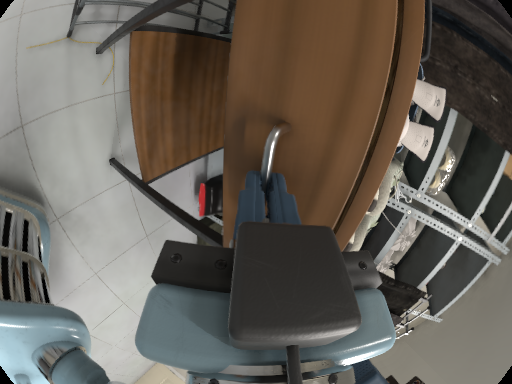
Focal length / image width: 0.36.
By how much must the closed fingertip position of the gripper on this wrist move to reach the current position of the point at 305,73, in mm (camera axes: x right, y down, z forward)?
(30, -81, -44)

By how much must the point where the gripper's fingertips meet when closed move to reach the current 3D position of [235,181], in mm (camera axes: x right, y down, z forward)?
(-29, -6, 43)

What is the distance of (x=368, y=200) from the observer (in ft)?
0.483

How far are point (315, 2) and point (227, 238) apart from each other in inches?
11.31

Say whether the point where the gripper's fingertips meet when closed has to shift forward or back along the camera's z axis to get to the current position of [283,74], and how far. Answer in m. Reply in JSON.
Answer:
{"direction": "back", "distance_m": 0.036}

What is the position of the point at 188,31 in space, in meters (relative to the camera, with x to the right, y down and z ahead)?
(-0.208, -0.495, 0.397)

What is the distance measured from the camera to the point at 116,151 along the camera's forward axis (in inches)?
24.94

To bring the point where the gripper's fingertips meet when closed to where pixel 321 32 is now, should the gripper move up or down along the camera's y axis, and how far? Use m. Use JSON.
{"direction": "up", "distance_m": 0.107}

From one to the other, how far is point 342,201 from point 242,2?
19.6cm

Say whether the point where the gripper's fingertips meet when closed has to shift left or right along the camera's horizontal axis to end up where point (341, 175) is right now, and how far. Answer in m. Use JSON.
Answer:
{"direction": "right", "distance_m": 0.061}

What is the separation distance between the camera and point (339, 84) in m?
0.105

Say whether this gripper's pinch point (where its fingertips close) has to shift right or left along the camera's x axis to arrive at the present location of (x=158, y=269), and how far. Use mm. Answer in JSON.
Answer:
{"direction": "left", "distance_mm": 43}

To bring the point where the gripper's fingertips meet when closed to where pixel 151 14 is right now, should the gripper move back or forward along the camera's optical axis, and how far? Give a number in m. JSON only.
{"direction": "forward", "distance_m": 0.034}

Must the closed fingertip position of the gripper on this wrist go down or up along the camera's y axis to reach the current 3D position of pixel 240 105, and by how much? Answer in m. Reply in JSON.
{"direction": "up", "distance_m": 0.072}

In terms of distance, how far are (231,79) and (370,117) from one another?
0.120 m

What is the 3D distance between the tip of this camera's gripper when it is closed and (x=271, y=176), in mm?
14

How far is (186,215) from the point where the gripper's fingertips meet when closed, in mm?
326

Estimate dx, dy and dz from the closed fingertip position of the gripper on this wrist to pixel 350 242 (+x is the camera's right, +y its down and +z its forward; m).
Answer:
(0.182, 0.106, 0.171)

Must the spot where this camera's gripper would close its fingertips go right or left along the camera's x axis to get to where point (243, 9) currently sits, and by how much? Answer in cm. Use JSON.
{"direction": "left", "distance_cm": 1.7}

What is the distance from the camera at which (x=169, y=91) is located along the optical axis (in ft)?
1.483
